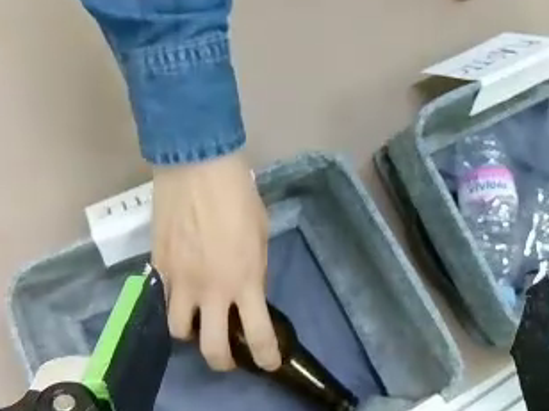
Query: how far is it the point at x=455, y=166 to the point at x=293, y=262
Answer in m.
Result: 0.179 m.
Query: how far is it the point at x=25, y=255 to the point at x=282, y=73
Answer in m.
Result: 0.294 m.
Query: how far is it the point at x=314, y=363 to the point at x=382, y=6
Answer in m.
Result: 0.380 m.
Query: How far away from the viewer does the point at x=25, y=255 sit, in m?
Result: 0.526 m.
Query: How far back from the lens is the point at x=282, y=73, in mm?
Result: 615 mm.
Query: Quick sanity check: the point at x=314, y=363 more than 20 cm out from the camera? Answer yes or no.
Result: Yes.
